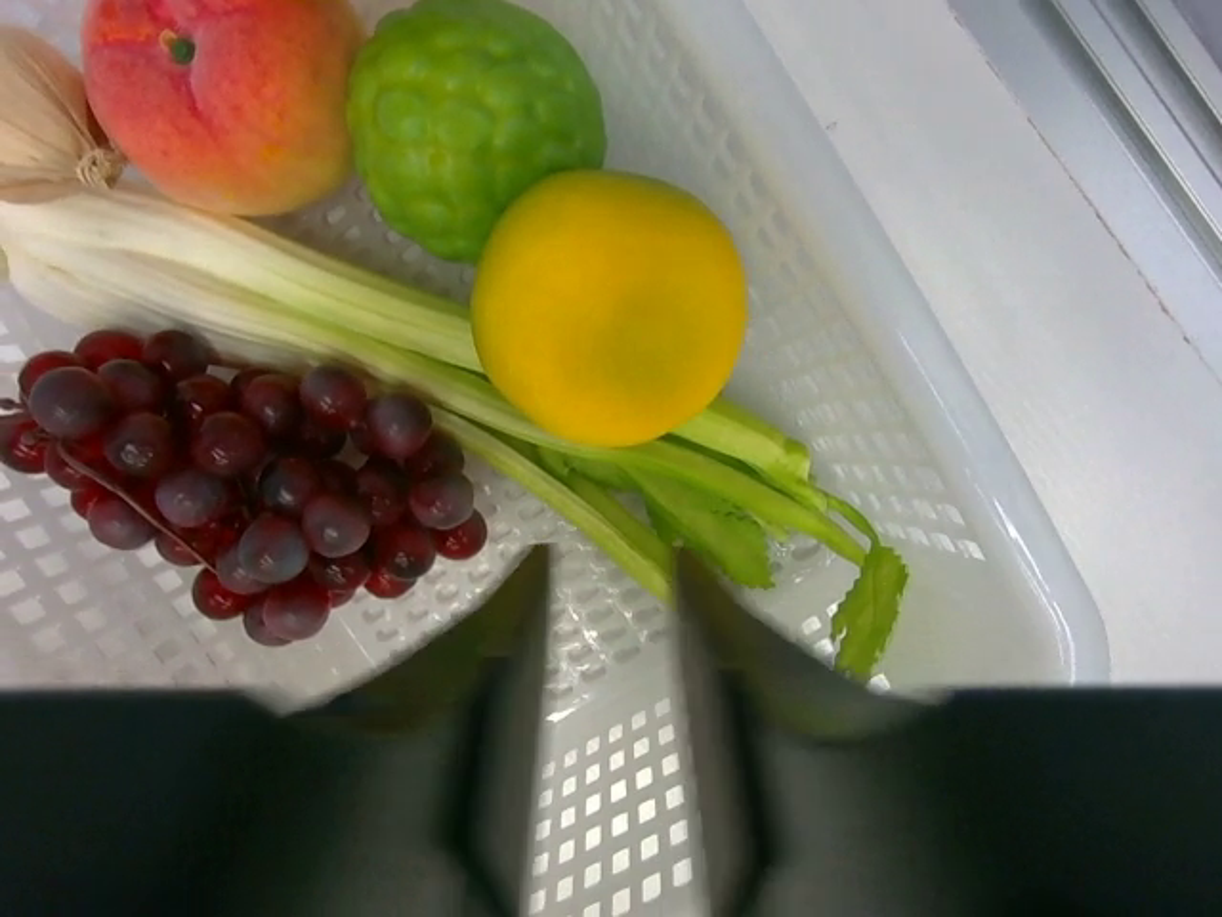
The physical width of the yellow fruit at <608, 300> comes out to eight centimetres.
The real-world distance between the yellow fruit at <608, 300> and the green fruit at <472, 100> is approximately seven centimetres.
